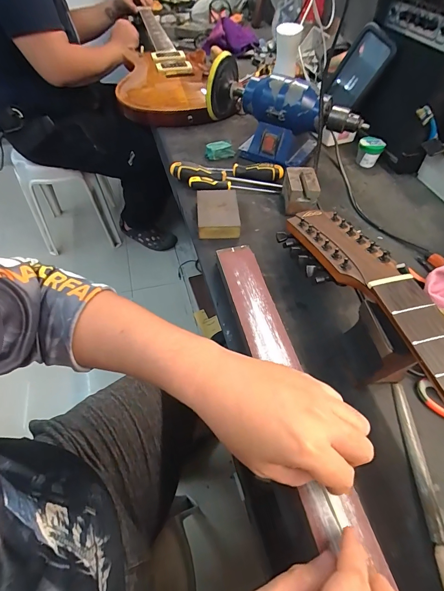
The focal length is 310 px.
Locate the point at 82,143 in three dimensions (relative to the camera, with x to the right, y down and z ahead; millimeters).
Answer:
(-474, -517, 1054)

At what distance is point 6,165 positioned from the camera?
1.794 metres

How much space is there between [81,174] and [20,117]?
0.262 meters

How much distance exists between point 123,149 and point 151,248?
0.550m

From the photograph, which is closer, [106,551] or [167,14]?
[106,551]

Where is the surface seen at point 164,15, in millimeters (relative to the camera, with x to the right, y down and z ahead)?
(-262, -1266, 1405)

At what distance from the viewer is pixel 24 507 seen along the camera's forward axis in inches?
11.13

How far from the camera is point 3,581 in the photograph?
0.233 m

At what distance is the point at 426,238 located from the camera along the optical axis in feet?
1.826

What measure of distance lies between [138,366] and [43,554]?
6.93 inches

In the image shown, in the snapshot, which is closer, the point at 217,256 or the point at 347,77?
the point at 217,256

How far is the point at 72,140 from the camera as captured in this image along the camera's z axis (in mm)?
1035

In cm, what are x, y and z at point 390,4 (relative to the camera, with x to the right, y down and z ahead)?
(32.1, -55.5, 59.2)

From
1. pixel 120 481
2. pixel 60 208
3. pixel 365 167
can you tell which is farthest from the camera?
pixel 60 208

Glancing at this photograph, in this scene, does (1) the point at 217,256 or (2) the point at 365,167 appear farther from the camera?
(2) the point at 365,167

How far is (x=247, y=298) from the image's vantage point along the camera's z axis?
41.6cm

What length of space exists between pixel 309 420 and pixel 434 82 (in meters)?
0.626

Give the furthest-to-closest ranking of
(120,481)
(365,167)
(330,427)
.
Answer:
1. (365,167)
2. (120,481)
3. (330,427)

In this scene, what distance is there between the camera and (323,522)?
269 millimetres

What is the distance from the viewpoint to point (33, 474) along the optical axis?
0.320 metres

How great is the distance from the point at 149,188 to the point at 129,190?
9.2cm

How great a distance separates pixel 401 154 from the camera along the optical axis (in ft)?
2.038

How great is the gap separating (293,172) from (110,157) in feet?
2.737
